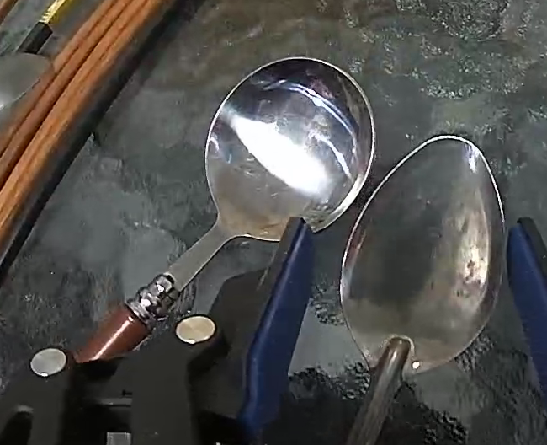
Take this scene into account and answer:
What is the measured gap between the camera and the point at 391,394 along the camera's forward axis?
0.12 metres

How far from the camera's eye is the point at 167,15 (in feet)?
0.60

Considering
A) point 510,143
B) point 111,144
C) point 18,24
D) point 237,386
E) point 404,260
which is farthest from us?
point 18,24

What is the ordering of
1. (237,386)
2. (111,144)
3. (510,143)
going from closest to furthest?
1. (237,386)
2. (510,143)
3. (111,144)

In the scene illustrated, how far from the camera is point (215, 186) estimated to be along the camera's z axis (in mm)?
134

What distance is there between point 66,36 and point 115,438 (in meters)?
0.16

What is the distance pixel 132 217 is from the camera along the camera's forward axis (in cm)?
15.4

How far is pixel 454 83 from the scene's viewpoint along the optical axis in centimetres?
15.0

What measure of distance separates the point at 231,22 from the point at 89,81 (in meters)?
0.06

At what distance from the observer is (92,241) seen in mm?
154

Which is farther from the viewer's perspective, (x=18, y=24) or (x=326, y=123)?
(x=18, y=24)

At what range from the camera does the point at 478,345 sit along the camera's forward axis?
0.12 m

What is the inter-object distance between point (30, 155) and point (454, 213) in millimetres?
137

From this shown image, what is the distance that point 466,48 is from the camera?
15.4cm

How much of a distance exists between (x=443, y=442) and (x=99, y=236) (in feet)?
0.36

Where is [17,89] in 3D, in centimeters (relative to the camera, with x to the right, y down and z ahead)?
(-9.8, -4.2, 17.3)

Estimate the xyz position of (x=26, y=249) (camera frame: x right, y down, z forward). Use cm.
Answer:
(-8.2, 1.3, 15.8)

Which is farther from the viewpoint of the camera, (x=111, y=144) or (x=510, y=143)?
(x=111, y=144)

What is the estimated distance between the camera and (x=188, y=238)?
148 mm

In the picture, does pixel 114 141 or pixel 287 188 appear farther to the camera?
pixel 114 141

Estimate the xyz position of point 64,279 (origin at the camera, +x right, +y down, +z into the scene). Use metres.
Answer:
(-0.065, 0.020, 0.151)

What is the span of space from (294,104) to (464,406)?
0.274ft

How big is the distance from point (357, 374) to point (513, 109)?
0.09 metres
